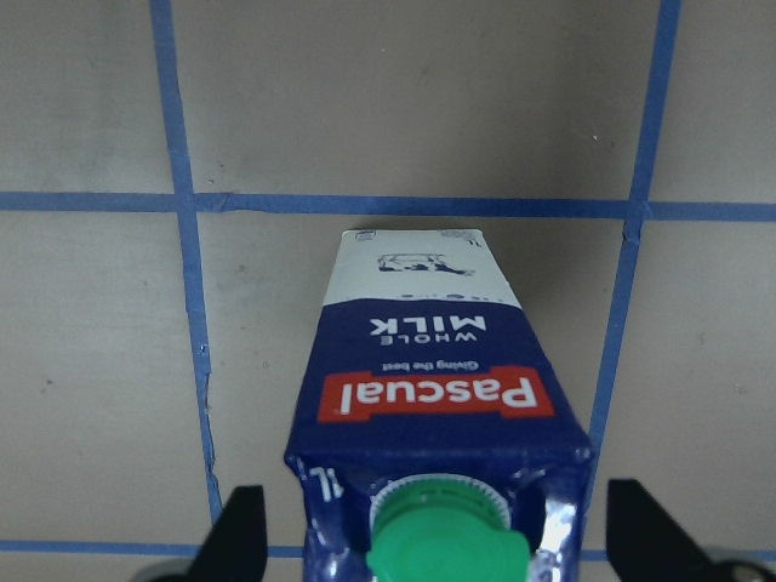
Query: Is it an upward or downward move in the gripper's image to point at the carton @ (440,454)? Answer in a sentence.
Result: The gripper, to aim squarely at the carton, must move in the image up.
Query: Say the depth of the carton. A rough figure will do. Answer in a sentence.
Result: From the viewpoint of this photo, the carton is 13 centimeters away.
